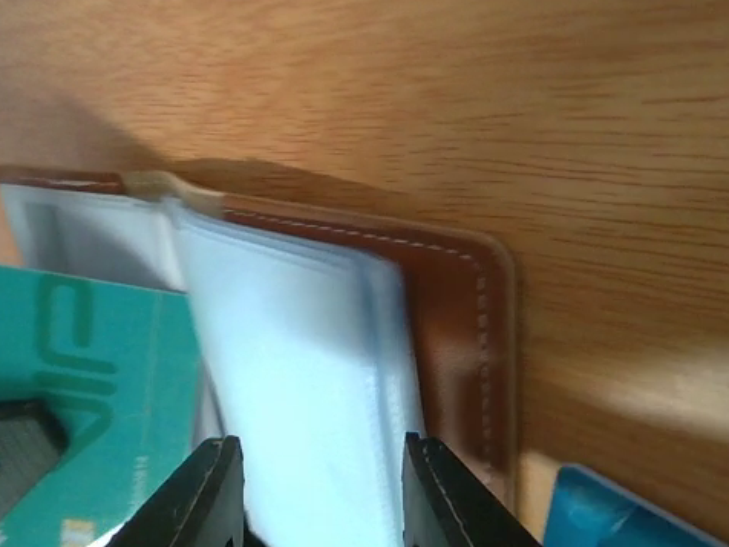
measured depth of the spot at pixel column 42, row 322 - 137 mm
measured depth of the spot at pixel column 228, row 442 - 91 mm
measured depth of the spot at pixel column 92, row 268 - 153 mm
